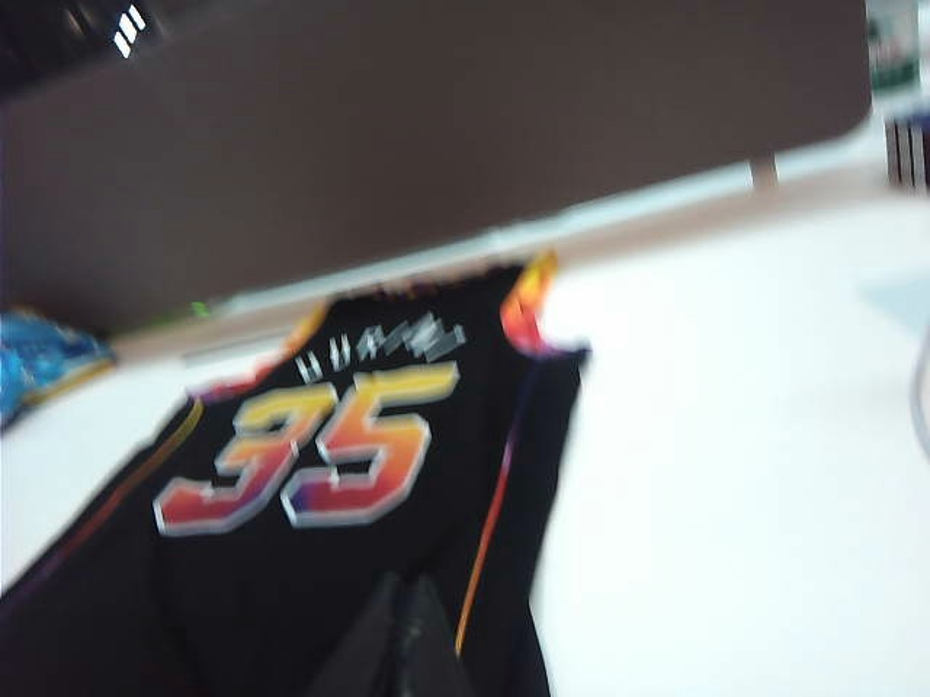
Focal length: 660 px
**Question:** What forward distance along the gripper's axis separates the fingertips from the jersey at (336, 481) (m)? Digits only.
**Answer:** 0.293

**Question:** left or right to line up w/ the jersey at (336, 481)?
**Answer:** left

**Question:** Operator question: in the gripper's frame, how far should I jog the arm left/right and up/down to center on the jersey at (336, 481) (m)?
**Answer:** left 0.096, down 0.252

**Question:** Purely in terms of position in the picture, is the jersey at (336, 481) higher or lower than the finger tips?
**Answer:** higher

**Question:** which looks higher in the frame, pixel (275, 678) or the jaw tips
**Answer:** the jaw tips

